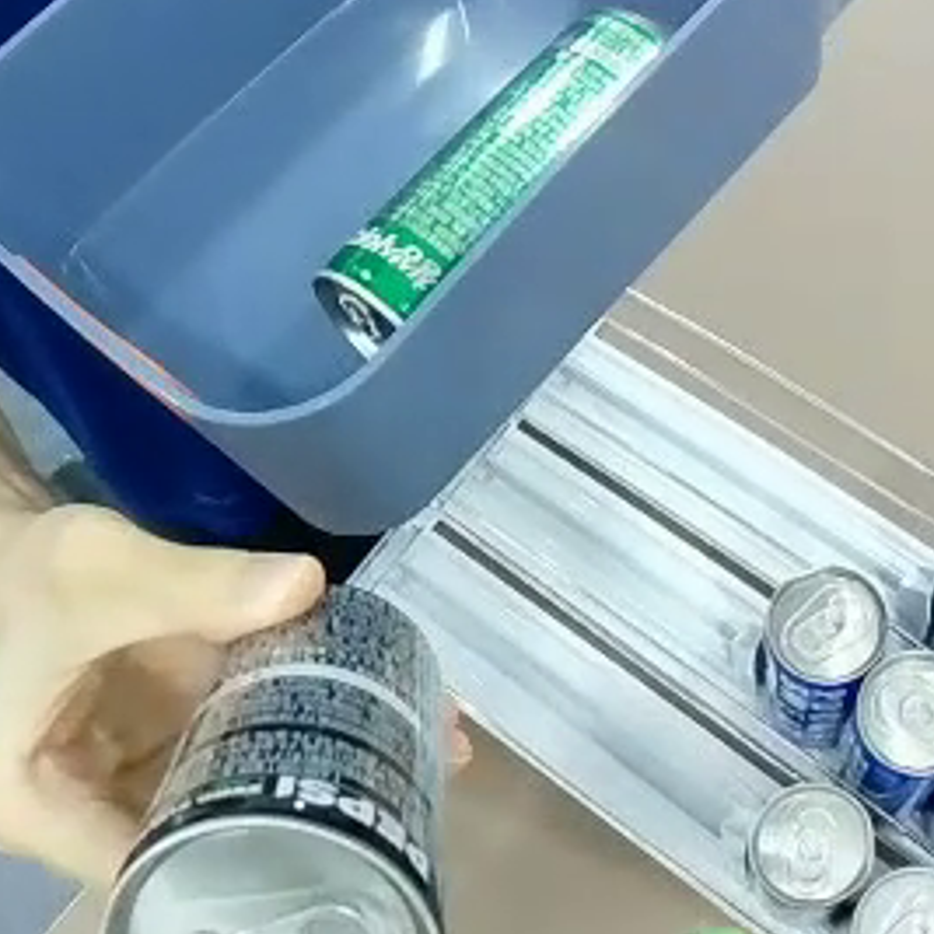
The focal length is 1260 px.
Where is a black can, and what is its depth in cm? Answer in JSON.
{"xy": [281, 841], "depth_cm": 18.2}
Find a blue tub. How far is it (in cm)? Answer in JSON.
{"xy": [369, 407], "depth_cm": 32.7}
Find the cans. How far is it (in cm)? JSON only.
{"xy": [911, 718], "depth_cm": 46.9}
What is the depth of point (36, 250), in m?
0.448
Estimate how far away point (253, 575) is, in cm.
27.5
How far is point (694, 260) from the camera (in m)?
0.722
